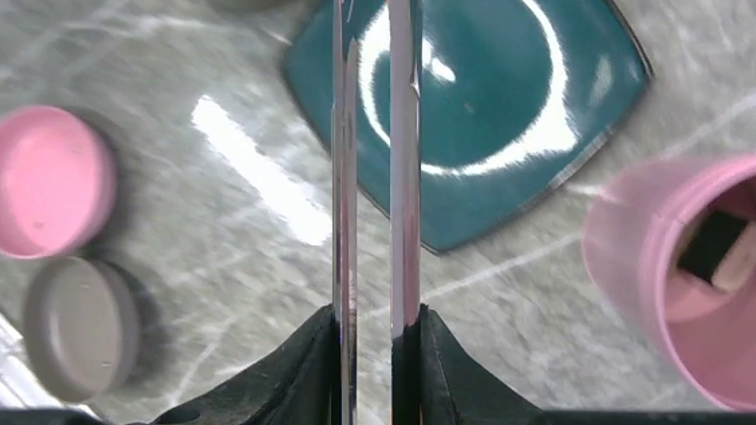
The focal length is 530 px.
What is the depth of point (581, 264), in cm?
34.8
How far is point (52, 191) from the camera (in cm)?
39.8
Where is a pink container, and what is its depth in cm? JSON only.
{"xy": [42, 169], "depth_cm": 39.9}
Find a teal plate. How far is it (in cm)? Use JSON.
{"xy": [536, 65], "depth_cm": 31.7}
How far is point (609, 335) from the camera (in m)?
0.352
